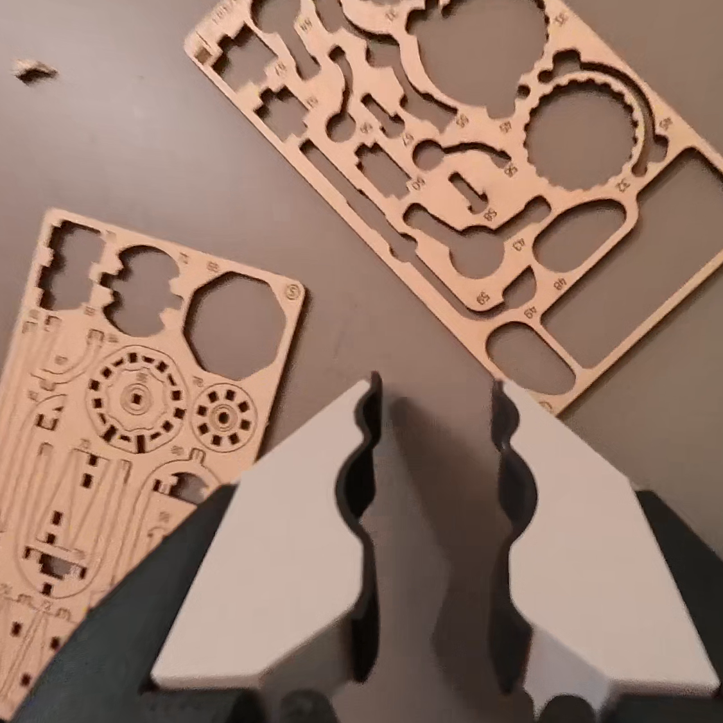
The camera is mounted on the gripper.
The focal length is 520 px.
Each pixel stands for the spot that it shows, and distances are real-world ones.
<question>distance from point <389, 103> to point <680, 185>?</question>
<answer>About 91 millimeters.</answer>
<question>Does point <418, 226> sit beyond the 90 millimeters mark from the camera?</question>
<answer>Yes.</answer>
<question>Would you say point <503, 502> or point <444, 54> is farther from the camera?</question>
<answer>Point <444, 54>, by depth.</answer>
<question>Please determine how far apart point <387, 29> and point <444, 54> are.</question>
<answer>I'd say 19 millimeters.</answer>
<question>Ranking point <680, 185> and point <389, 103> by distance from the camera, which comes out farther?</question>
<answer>point <389, 103></answer>
